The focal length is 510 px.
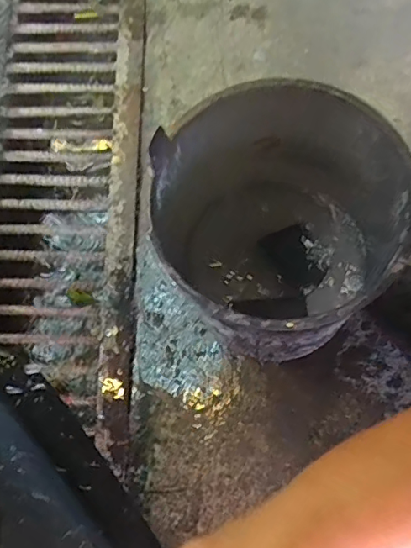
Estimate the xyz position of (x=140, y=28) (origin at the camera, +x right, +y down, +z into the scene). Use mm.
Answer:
(-121, -460, 1035)

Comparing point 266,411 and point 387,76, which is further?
point 387,76

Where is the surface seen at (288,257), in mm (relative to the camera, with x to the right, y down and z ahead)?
(121, -22, 747)

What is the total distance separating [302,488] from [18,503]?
0.357 metres

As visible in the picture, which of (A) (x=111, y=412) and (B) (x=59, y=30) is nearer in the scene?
(A) (x=111, y=412)

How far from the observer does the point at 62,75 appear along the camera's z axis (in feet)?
3.398

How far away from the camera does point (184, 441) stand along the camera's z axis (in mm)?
771

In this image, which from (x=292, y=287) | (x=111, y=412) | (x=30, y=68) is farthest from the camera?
(x=30, y=68)

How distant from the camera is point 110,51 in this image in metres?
1.038

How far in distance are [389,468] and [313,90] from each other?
45.4cm

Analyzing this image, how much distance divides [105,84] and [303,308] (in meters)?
0.619

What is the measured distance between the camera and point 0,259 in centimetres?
90.4

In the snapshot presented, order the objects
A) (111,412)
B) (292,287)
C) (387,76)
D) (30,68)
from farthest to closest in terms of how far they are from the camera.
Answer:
(30,68), (387,76), (111,412), (292,287)

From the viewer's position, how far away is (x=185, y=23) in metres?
1.057

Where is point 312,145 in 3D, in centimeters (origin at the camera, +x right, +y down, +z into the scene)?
(13.7, -16.1, 66.7)

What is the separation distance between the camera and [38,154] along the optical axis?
98.6cm

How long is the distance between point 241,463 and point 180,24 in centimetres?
82.7

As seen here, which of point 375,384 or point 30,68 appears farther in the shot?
point 30,68

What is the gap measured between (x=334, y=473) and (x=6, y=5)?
1108 millimetres

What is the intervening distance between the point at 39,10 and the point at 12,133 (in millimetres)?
268

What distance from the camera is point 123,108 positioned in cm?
97.6

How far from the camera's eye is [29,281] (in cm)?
88.5

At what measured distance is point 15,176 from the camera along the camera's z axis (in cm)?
94.7
